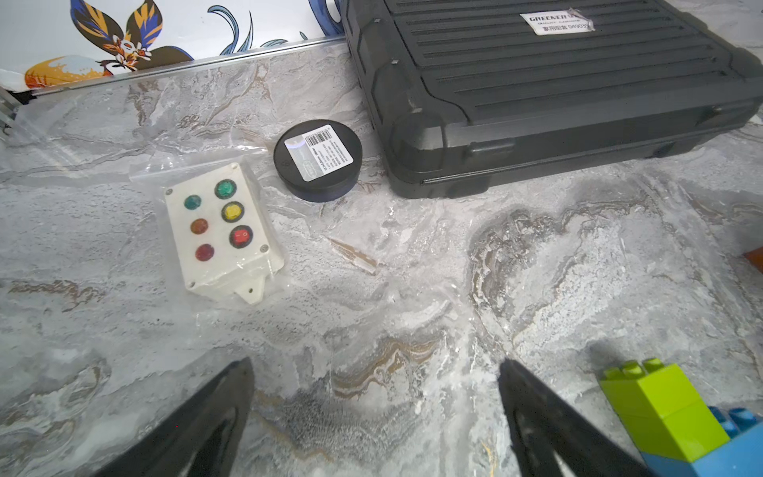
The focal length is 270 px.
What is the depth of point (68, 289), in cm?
20.6
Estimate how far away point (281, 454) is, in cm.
16.3
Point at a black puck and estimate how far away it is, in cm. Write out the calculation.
Position in the image: (330, 186)
Edge pixels: (274, 160), (361, 160)
Size in pixels = 361 - 274 = 87 px
Real size ≈ 8.0 cm
Depth = focal length · real size / size in pixels = 270 · 8.0 / 87 = 24.8 cm
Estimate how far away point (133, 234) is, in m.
0.230
